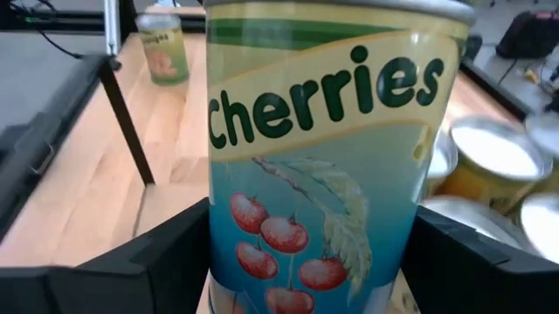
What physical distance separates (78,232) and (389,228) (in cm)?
32.4

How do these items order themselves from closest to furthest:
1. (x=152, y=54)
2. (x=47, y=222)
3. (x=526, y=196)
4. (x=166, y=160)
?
(x=526, y=196), (x=47, y=222), (x=166, y=160), (x=152, y=54)

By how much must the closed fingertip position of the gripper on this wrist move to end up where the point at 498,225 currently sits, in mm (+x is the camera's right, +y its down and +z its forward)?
(112, 19, 47)

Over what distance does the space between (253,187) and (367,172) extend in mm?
26

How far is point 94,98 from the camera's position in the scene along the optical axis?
0.455 metres

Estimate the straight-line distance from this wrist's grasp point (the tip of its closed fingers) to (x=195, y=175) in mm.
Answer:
269

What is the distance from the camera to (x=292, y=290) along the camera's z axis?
0.070 meters

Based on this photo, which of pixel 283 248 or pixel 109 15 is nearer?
pixel 283 248

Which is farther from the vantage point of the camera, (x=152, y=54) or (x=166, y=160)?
(x=152, y=54)

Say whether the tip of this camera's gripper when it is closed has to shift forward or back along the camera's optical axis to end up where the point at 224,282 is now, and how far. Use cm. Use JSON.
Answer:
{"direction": "back", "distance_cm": 2.9}

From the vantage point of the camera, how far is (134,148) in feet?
0.819

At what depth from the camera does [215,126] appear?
0.230ft

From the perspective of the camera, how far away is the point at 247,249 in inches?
2.82

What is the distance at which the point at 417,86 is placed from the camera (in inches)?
2.29

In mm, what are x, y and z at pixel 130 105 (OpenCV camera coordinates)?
(-232, -84, 446)

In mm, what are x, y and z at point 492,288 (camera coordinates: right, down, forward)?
(45, 27, 60)

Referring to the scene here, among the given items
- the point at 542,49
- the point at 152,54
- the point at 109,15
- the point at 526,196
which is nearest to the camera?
the point at 526,196

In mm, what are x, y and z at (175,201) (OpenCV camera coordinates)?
(-97, 41, 270)

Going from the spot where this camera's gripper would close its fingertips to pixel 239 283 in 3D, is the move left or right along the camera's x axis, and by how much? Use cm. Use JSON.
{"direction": "left", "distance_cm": 2.1}

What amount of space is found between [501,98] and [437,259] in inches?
23.64

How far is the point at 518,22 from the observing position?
260.0cm

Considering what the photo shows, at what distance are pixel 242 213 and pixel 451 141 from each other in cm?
19.7

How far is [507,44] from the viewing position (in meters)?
2.710

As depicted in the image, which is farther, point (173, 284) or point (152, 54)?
point (152, 54)

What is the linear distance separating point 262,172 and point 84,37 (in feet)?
2.501

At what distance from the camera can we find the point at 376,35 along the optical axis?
0.053m

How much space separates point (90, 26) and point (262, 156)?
0.763 metres
